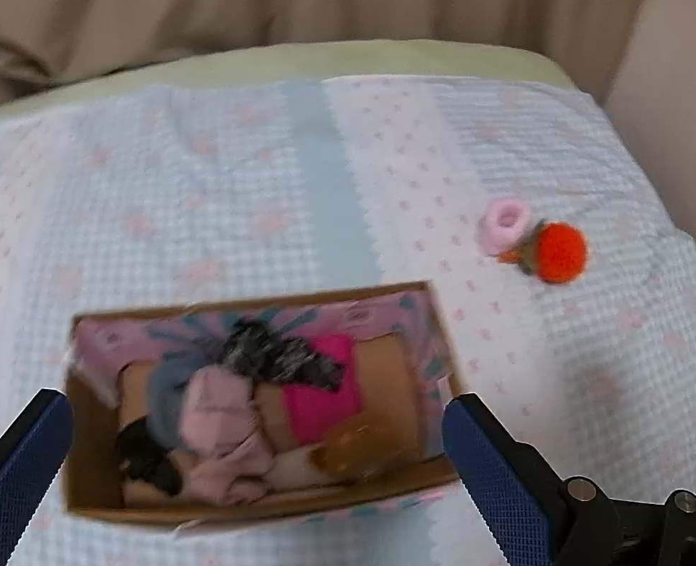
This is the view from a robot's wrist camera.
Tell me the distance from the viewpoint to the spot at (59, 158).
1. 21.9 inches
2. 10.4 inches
1.
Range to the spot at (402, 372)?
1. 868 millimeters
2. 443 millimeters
2.
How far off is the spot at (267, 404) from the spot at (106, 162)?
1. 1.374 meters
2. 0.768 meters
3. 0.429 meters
3.
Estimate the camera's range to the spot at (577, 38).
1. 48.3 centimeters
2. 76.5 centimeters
2.
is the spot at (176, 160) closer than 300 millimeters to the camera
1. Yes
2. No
2.
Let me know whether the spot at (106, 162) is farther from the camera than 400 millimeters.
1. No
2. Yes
2.
